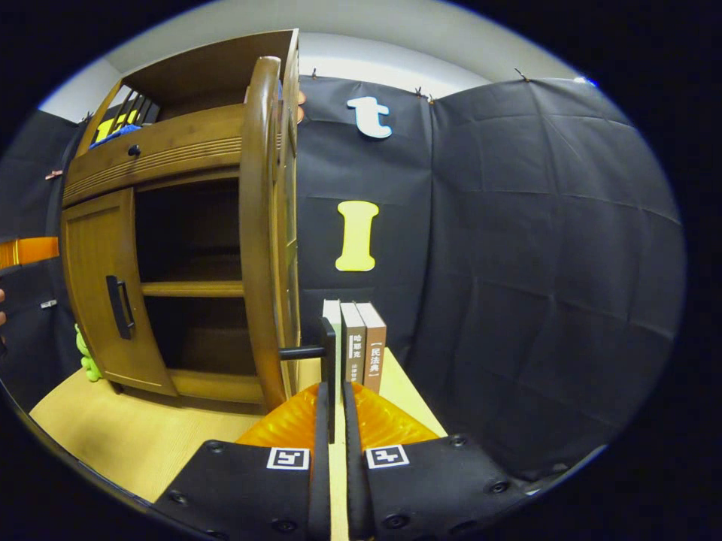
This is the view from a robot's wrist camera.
Query: Please tell me the depth of the spot at (200,390) as seen from the camera. (in centimeters) A rough figure will do. Reply in plain English.
Result: It's about 40 cm away.
Query: The spot at (389,140) to the spot at (432,350), how far? (in centimeters) A rough figure will do. Reply in plain English.
Result: That's roughly 112 cm.
Query: Give me the range from the camera to the spot at (401,138). (in centimeters) A rough figure will do. Reply in plain English.
Result: Approximately 95 cm.
Query: Distance of the spot at (344,219) from the lens? (in centimeters) A rough figure will do. Reply in plain English.
Result: It's 94 cm away.
Query: How far are the spot at (321,158) and the spot at (348,172) from each other? (in centimeters) A rough figure will do. Reply in plain English.
Result: Around 13 cm, point to point.
Query: Find out if the spot at (432,350) is farther than 200 cm from the camera
True or false?
Result: false
Query: What's the camera's distance to the spot at (321,158)? (in centimeters) A rough figure will do. Reply in plain English.
Result: I'd estimate 86 cm.
Query: Quick one: depth of the spot at (389,140)? (in centimeters) A rough figure will do. Reply in plain English.
Result: The camera is 93 cm from the spot at (389,140).
